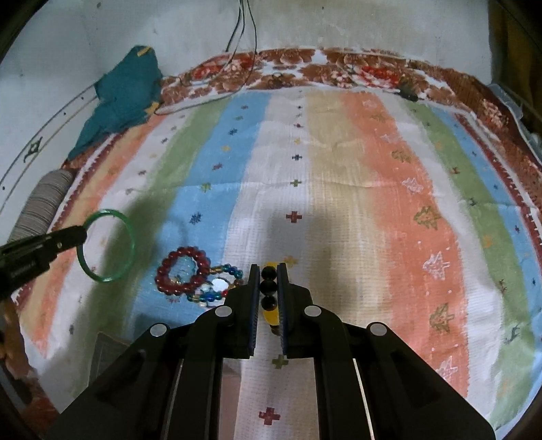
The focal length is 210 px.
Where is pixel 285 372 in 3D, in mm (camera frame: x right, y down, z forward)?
(14, 145, 160)

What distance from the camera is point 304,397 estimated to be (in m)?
0.142

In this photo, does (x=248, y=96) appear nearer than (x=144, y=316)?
No

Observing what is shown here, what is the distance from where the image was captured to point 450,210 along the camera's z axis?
23.8cm

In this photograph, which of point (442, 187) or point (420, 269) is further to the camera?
point (442, 187)

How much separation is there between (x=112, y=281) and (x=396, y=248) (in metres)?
0.395

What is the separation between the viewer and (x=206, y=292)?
0.740ft

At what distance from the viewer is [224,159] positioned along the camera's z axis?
1.207 feet

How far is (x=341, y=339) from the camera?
0.062 metres

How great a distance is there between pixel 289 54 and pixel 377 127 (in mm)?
550

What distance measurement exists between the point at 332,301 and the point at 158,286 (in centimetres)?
21.3

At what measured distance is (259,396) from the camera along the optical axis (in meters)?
0.146

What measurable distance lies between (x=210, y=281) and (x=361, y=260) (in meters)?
0.177

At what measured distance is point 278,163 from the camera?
13.10 inches

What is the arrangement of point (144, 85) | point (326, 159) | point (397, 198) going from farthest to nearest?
point (144, 85)
point (326, 159)
point (397, 198)

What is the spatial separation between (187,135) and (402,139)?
0.482 m

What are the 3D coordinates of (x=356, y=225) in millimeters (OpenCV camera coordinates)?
(107, 6, 247)

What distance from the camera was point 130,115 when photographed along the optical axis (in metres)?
0.600

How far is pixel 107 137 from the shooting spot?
60.2 cm

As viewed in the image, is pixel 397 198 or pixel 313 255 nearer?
pixel 313 255

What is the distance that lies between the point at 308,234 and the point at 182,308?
0.177m

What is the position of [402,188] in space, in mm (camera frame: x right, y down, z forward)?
(199, -49, 271)

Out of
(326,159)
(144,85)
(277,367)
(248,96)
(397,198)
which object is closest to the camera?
(277,367)
